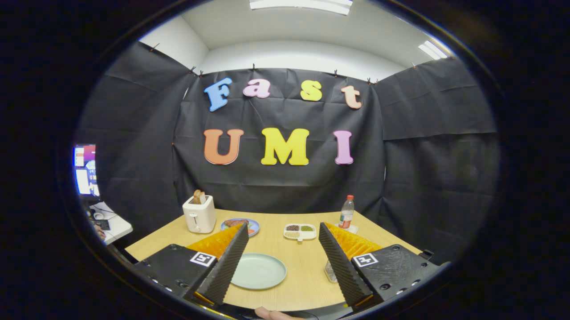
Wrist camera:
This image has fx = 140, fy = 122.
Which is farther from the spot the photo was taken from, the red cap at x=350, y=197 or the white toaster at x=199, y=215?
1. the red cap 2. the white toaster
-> 1.
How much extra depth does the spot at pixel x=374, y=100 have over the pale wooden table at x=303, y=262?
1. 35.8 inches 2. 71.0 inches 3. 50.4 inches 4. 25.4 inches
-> 4.
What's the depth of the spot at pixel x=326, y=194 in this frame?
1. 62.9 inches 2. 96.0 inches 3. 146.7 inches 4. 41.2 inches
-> 4.
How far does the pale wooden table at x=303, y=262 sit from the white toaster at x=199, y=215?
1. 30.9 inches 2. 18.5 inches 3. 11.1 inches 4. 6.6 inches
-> 2.
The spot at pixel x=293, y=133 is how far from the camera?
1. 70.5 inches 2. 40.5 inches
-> 2.
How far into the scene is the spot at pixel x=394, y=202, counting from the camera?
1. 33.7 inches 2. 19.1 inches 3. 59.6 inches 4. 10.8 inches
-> 1.
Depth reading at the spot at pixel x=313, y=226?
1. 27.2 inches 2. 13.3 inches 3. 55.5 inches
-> 1.
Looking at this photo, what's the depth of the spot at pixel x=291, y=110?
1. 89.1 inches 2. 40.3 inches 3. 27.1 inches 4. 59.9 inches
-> 2.
